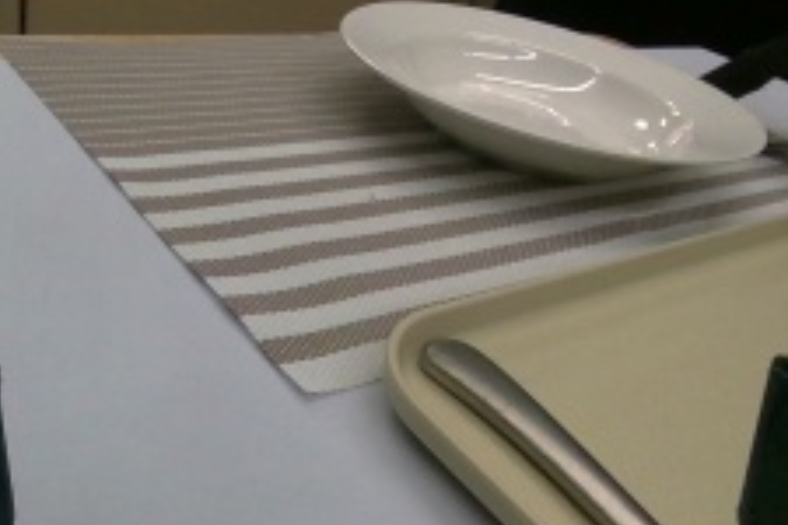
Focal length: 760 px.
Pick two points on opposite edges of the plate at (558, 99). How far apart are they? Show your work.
Real size ≈ 18.6 cm
Edge pixels: (353, 51), (757, 152)
Size in pixels = √((757 − 353)² + (152 − 51)²) = 416 px
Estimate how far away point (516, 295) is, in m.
0.24
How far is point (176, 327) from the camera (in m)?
0.22
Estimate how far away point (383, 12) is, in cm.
41.7
